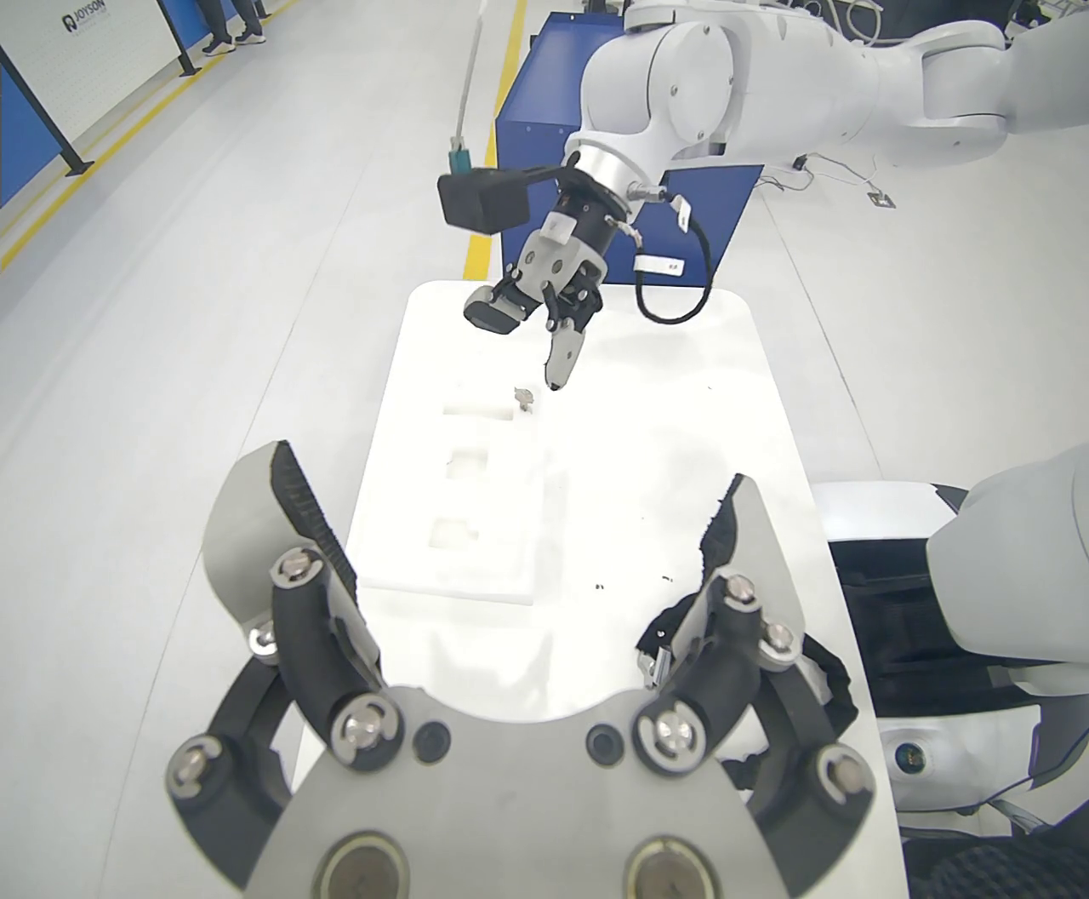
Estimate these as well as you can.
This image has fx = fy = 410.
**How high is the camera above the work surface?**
48.3 centimetres

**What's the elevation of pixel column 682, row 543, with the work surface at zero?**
0.0 centimetres

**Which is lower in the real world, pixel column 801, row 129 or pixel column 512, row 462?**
Pixel column 512, row 462

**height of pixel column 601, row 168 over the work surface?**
33.6 centimetres

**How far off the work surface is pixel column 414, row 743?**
41.0 centimetres

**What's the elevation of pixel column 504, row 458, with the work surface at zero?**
2.7 centimetres

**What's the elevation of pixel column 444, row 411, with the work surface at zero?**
2.5 centimetres

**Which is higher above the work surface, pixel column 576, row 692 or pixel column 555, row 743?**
Pixel column 555, row 743

